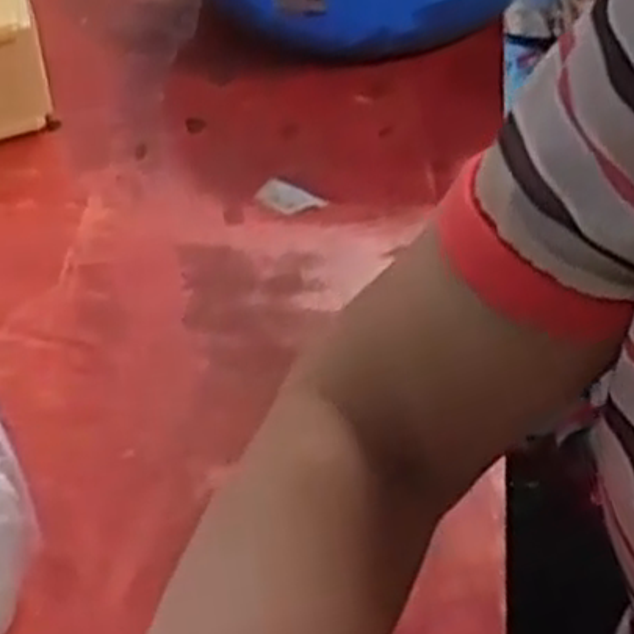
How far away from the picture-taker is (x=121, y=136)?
2.387 feet

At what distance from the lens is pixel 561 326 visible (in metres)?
0.33

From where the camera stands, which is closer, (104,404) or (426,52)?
(104,404)

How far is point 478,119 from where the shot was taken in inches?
28.09

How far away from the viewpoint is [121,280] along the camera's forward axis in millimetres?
631

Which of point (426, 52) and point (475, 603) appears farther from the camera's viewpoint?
point (426, 52)

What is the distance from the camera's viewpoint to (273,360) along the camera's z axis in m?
0.59

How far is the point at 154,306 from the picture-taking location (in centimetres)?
62.2

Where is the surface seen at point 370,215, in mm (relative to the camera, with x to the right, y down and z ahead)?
(31, -61, 664)

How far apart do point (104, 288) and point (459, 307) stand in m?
0.30

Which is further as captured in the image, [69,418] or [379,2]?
[379,2]

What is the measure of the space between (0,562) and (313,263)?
25.2 centimetres

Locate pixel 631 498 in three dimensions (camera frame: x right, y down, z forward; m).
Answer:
(0.093, 0.053, 0.336)

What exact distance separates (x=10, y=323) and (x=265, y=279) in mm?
143

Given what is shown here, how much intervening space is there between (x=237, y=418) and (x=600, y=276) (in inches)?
11.36

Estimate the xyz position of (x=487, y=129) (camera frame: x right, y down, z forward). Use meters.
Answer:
(0.109, -0.120, 0.711)

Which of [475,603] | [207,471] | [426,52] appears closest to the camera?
[475,603]

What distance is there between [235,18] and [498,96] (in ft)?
0.60

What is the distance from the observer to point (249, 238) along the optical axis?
0.66 meters

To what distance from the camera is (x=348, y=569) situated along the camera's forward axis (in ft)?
1.14

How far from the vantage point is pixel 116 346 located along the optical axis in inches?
23.88

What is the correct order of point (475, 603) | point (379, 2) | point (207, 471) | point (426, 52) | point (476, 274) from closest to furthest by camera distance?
point (476, 274)
point (475, 603)
point (207, 471)
point (379, 2)
point (426, 52)

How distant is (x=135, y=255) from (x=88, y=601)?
0.705ft
